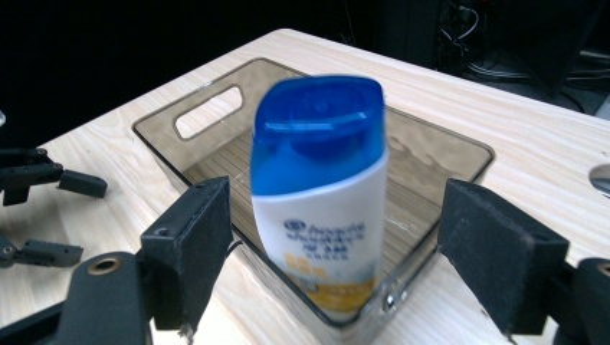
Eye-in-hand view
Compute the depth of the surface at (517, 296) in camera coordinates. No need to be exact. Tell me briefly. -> Looks like 7 cm.
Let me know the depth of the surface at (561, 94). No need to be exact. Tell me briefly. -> That's 138 cm.
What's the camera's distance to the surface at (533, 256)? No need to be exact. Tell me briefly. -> Depth: 6 cm.
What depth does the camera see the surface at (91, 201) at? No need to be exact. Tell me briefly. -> Depth: 34 cm.
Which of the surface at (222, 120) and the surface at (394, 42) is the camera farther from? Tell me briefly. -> The surface at (394, 42), by depth.
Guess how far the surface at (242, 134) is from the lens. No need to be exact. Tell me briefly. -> Roughly 38 cm from the viewpoint.
